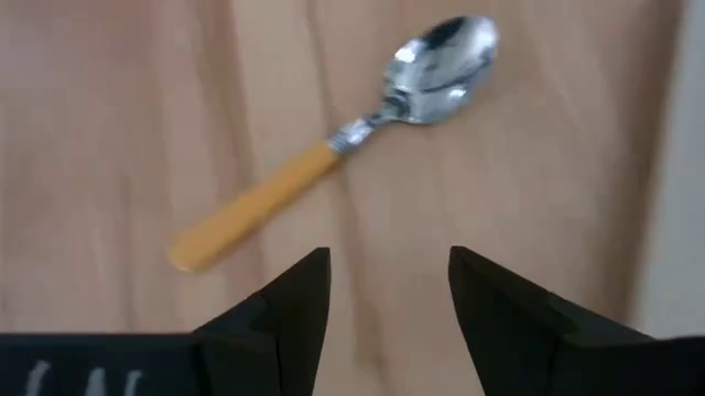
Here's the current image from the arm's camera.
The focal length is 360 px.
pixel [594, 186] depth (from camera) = 17.1 centimeters.
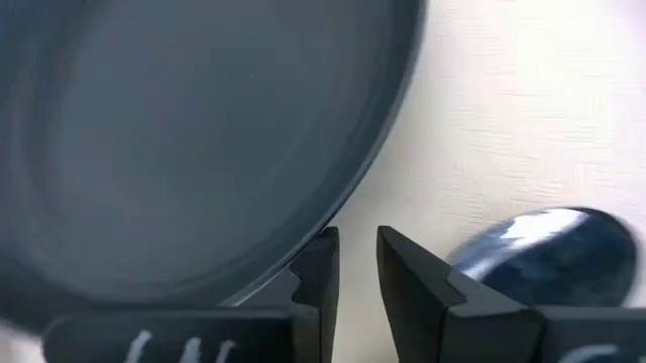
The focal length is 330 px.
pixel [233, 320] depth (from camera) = 3.5 centimeters.
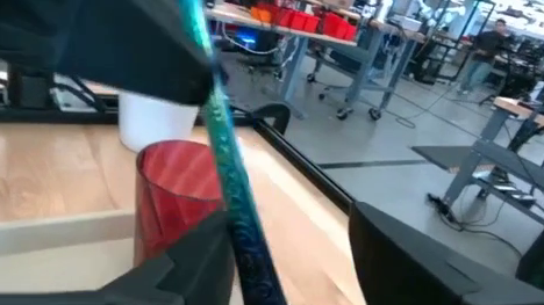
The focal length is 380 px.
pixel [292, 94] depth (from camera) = 352.1 centimeters.
